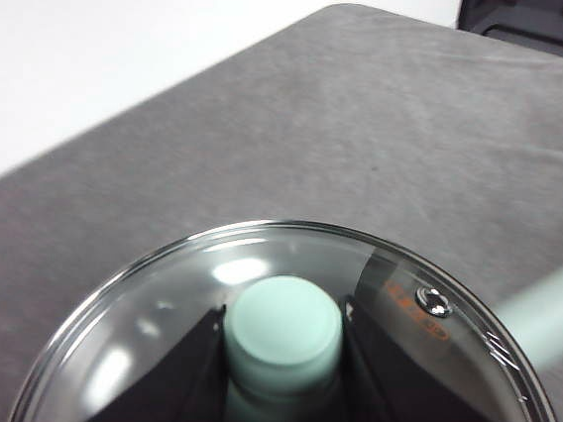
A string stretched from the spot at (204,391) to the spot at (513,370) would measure 11.9 cm.
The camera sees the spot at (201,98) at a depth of 56.0 cm.
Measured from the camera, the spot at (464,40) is 67.1 cm away.
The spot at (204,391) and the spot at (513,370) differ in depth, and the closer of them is the spot at (204,391).
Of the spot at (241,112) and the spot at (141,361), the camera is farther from the spot at (241,112).
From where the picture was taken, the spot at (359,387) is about 8.8 cm away.
